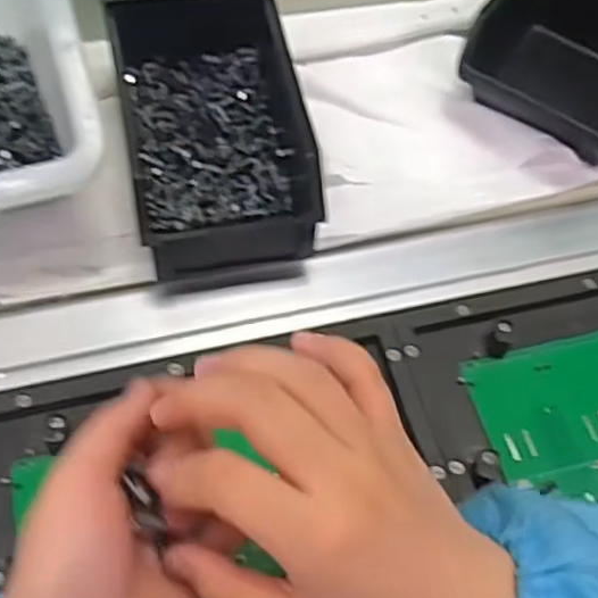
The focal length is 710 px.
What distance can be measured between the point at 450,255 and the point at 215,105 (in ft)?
0.559

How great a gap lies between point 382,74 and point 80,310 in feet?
0.828

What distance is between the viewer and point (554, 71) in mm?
534

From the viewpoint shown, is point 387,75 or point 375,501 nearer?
point 375,501

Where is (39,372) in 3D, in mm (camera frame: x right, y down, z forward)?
(-141, 40, 379)

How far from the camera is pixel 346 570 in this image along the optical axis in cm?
21.8

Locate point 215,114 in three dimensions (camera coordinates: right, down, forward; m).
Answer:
(-0.052, -0.110, 0.454)

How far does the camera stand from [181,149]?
1.433 ft

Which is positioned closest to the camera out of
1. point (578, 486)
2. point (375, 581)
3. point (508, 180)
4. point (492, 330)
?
point (375, 581)

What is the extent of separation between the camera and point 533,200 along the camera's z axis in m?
0.456

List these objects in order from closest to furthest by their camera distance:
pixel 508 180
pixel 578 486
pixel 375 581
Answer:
1. pixel 375 581
2. pixel 578 486
3. pixel 508 180

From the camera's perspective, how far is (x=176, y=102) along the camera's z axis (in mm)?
455

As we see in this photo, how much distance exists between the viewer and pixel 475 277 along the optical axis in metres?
0.426

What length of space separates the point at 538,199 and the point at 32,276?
0.305 meters

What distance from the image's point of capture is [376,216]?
43.4 centimetres

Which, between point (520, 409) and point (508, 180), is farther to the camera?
point (508, 180)

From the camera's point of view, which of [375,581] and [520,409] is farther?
[520,409]

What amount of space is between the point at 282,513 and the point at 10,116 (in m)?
0.296

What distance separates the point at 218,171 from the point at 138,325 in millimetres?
108

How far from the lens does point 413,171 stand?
1.496 feet

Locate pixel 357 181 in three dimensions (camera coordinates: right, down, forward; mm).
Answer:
(34, -68, 444)

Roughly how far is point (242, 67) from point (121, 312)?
17.6 centimetres

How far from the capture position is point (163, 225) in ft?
1.245
